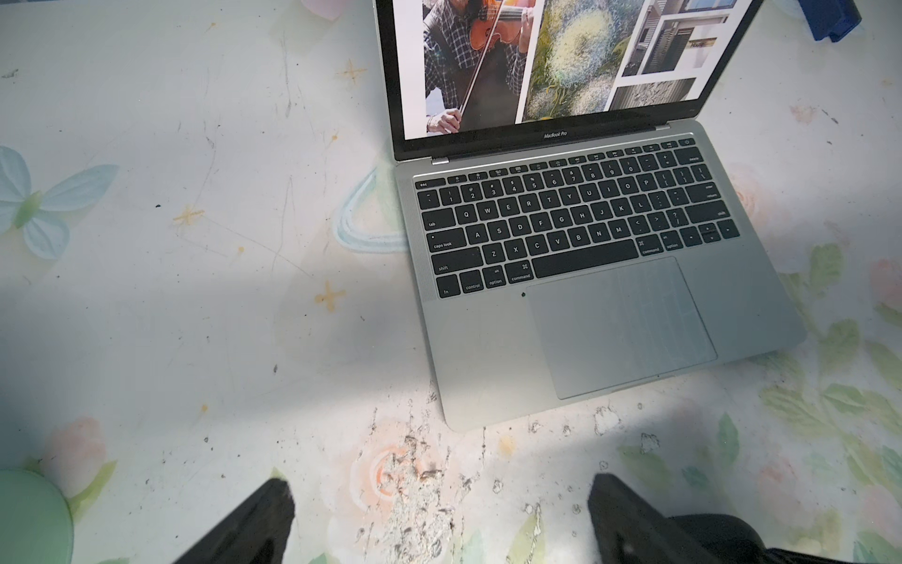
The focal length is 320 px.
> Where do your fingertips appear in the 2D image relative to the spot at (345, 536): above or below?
above
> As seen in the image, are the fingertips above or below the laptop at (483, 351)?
below
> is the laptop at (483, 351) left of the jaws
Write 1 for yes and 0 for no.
0
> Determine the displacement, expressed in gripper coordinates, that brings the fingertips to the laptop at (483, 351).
right by 3.2 cm / down by 5.4 cm / forward by 13.8 cm
